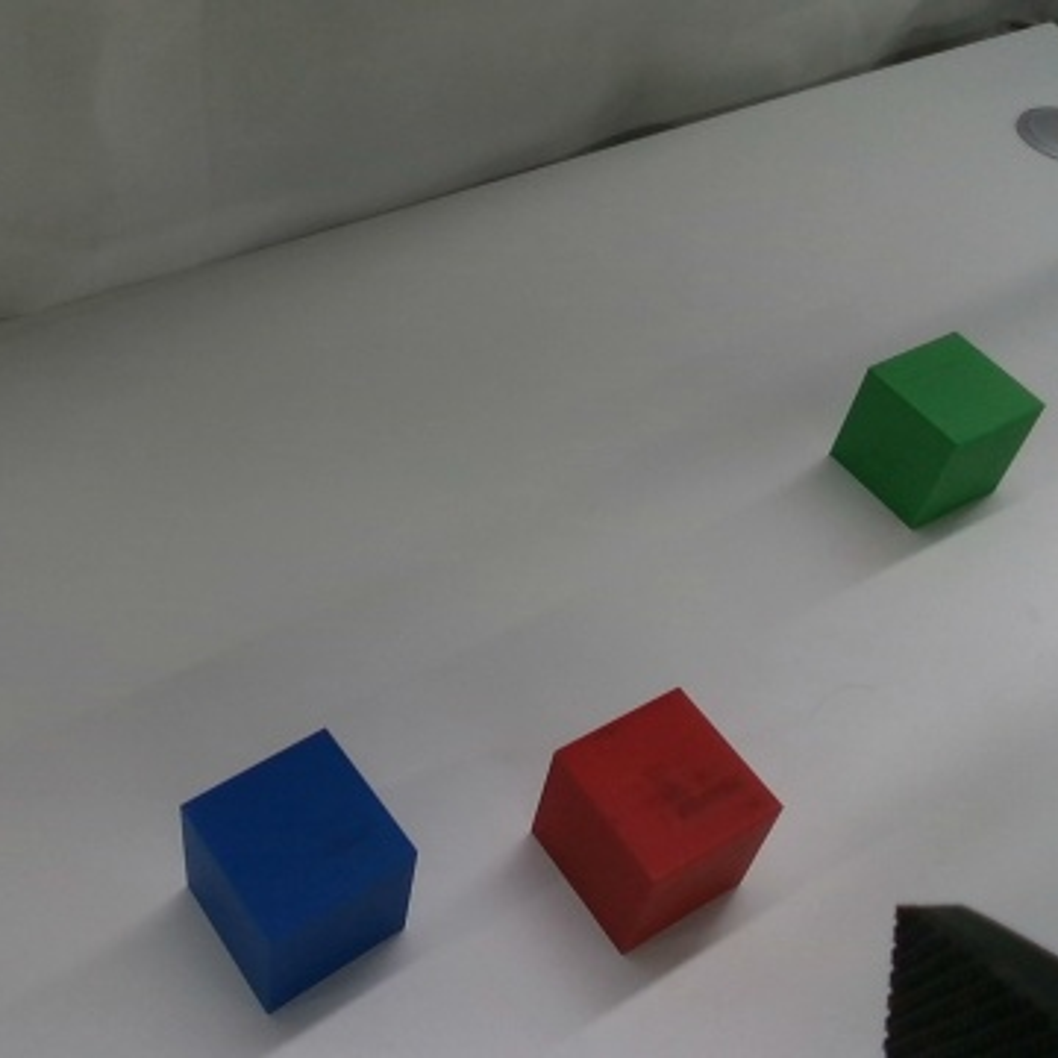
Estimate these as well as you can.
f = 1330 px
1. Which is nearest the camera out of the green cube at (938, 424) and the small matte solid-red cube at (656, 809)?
The small matte solid-red cube is closest.
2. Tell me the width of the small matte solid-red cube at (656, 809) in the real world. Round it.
Probably around 0.06 meters.
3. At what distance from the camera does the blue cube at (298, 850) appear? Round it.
I'd say 0.36 meters.
